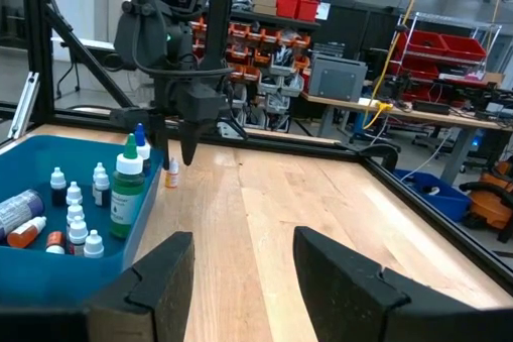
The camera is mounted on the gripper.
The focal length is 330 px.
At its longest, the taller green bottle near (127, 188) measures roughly 12cm.
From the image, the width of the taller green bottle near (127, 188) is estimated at 3cm.
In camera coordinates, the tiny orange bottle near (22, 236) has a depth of 32cm.
